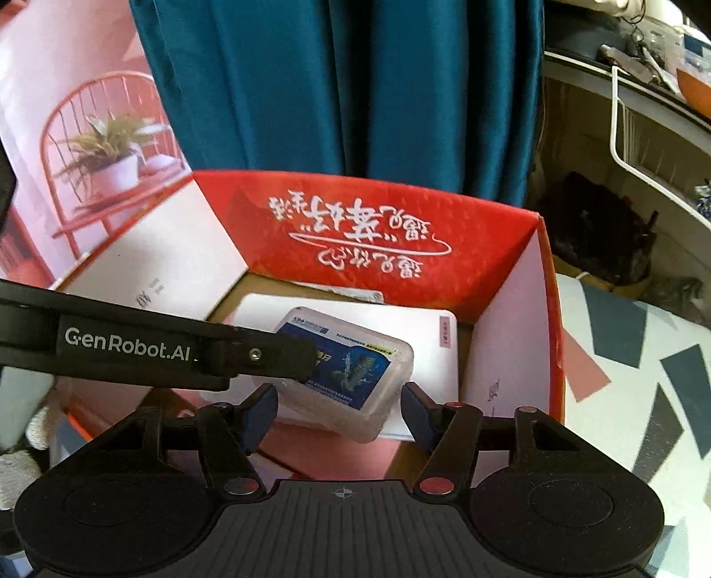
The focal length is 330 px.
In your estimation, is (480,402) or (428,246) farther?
(428,246)

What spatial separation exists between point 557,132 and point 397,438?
30.63 inches

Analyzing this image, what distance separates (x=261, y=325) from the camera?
25.7cm

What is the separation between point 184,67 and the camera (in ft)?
0.975

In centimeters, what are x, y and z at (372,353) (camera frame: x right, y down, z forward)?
(1.4, 1.9, 14.5)

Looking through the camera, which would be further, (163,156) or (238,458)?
(163,156)

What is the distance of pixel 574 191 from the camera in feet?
1.843

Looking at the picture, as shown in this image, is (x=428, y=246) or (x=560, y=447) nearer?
(x=560, y=447)

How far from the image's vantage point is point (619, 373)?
0.754 feet

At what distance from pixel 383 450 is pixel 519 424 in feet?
0.472

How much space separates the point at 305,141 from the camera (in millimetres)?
358

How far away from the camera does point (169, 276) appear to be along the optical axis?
0.848 ft

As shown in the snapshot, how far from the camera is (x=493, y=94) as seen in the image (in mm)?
275

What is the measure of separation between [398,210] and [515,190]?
254mm

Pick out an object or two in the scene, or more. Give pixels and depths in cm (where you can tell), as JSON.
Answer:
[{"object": "curtain", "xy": [347, 89], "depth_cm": 31.0}, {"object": "box", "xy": [525, 276], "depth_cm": 18.5}, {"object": "desk", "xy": [631, 356]}, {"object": "clear case", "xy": [356, 378]}]

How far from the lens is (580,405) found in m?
0.218

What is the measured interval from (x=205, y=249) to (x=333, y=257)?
123 mm

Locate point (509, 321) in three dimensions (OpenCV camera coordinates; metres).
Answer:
(0.104, 0.007, 0.186)
